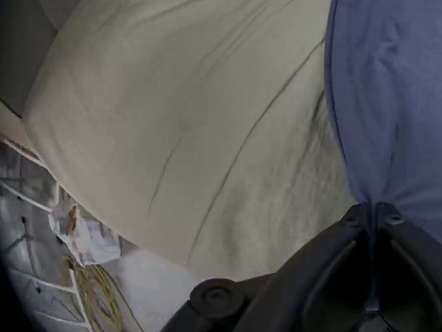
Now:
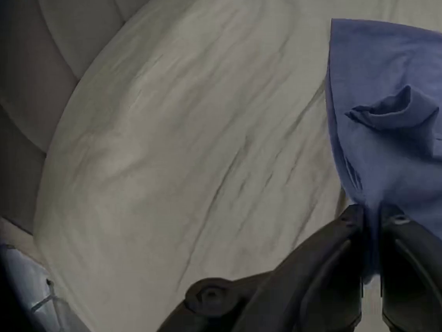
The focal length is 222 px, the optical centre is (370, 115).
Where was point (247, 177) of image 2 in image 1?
[281, 13]
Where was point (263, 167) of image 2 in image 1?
[295, 9]
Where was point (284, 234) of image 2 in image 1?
[305, 48]
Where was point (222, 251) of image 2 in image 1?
[251, 56]
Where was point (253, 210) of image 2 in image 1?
[283, 32]
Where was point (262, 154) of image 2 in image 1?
[295, 2]
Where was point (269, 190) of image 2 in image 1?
[298, 22]
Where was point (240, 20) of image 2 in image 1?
out of view
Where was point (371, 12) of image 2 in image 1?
out of view
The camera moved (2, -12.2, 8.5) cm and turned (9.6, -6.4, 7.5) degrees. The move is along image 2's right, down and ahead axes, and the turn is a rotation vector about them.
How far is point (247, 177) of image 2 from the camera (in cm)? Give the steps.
Same point in image 1: (281, 13)
Lens distortion: too large to triangulate
Depth ≈ 17.5 cm
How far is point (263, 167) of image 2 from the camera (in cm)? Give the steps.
Same point in image 1: (295, 9)
Lens distortion: too large to triangulate
Depth ≈ 18.3 cm
